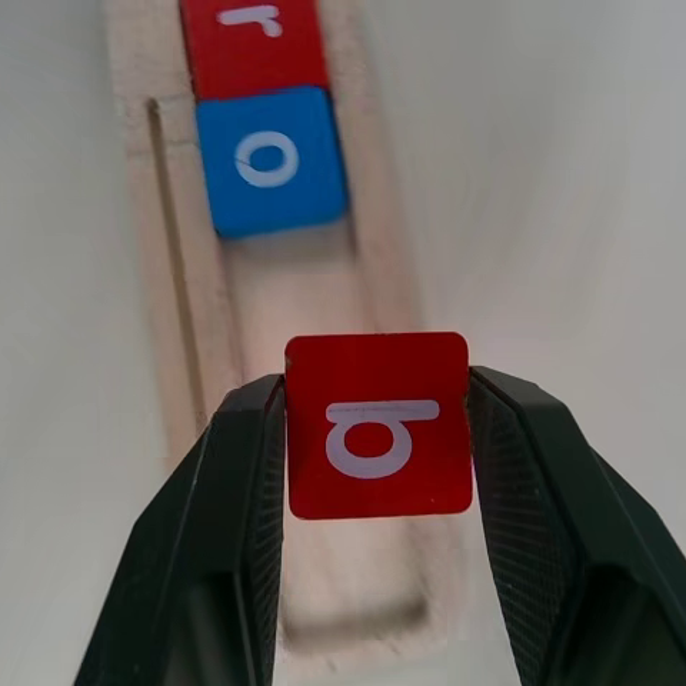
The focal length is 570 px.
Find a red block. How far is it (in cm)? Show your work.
Position in the image: (249, 49)
Opposite edges: (187, 51), (321, 36)
Apparent span = √((321 - 187)² + (51 - 36)²) = 135 px
True span ≈ 3.4 cm
Distance from the camera = focal length × true span / apparent span = 570 × 3.4 / 135 = 14.4 cm
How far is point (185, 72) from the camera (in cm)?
14.6
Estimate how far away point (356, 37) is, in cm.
14.9
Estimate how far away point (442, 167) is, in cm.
14.8
